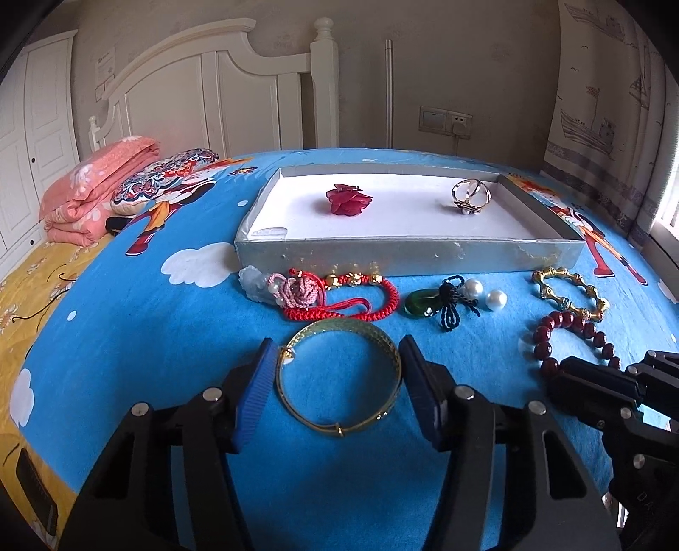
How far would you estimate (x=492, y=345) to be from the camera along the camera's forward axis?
5.04 inches

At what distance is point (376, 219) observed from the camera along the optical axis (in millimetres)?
236

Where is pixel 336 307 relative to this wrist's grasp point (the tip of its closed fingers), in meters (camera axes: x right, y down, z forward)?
(-0.001, -0.018, 0.021)

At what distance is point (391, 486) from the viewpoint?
0.078m

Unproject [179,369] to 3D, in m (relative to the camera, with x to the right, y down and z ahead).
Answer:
(-0.088, 0.050, 0.119)

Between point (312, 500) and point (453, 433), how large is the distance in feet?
0.196

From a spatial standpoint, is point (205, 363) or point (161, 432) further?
point (205, 363)

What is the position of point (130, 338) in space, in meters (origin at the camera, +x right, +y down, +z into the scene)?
(-0.142, 0.040, 0.133)

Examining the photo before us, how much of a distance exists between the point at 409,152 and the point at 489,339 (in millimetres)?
450

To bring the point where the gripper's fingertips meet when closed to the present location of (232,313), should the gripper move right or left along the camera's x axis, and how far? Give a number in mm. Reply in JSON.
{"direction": "left", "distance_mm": 66}

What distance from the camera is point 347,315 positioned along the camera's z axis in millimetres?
146

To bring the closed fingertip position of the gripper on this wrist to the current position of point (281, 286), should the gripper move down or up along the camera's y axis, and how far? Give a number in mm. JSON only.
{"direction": "up", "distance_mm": 31}

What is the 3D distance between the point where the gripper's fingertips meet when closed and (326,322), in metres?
0.016

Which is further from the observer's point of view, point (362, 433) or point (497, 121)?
point (497, 121)

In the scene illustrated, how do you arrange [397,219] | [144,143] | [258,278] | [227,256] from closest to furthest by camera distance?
[258,278], [227,256], [397,219], [144,143]

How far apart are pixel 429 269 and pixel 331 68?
77.4 centimetres

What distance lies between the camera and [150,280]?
0.590 feet

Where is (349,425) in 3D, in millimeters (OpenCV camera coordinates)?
(5, 63, 100)

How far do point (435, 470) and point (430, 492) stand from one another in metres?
0.010

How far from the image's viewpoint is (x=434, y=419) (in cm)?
7.0

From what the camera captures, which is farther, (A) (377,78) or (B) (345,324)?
(A) (377,78)

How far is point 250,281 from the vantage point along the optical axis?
15.2 centimetres

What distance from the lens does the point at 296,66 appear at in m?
0.626

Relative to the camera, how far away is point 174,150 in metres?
0.888

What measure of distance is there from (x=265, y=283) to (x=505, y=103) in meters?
0.935

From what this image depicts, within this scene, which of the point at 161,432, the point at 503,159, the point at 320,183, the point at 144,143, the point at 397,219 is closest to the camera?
the point at 161,432

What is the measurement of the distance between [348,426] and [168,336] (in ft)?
0.393
